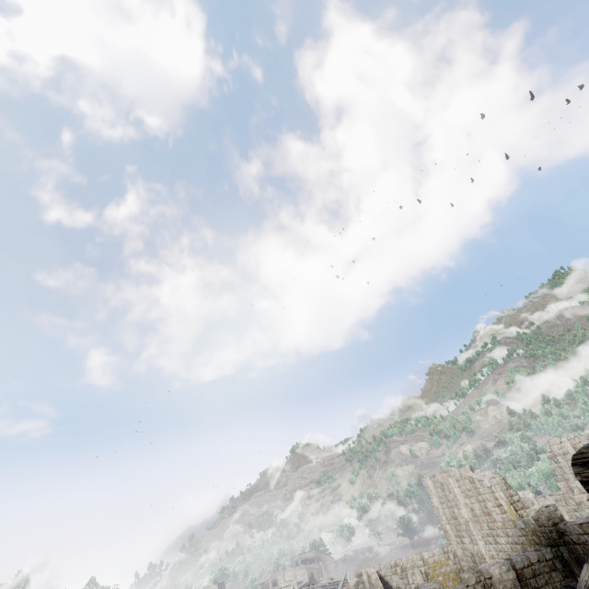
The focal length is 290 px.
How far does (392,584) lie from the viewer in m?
27.7

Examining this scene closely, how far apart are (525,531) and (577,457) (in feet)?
96.7

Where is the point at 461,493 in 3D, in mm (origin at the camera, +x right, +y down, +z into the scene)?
(16067, 19166, 28328)

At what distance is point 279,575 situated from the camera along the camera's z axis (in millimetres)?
58625

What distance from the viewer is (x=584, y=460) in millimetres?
2266

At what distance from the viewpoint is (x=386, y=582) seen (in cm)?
2783

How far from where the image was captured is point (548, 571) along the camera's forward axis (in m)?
18.2

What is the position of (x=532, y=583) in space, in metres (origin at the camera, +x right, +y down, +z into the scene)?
(14.41, 17.48, 17.84)

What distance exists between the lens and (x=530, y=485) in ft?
196

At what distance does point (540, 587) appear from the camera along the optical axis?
17.7 meters

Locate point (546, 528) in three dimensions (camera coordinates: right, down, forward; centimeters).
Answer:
(1691, 1573, 1978)

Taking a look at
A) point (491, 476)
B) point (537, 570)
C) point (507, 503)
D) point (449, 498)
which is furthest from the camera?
point (449, 498)

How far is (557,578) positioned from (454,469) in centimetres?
1122

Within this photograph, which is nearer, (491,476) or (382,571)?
(491,476)

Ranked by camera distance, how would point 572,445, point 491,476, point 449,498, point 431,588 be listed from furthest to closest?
point 449,498
point 572,445
point 491,476
point 431,588

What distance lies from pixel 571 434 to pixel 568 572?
41.6ft

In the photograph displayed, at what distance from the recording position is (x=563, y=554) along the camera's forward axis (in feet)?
61.7

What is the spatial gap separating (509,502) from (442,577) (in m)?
11.8

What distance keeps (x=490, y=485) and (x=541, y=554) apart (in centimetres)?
598

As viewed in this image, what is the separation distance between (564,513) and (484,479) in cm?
1086

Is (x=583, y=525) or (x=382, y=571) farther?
(x=382, y=571)

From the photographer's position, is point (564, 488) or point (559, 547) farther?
point (564, 488)

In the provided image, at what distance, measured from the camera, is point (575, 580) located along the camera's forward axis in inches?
712
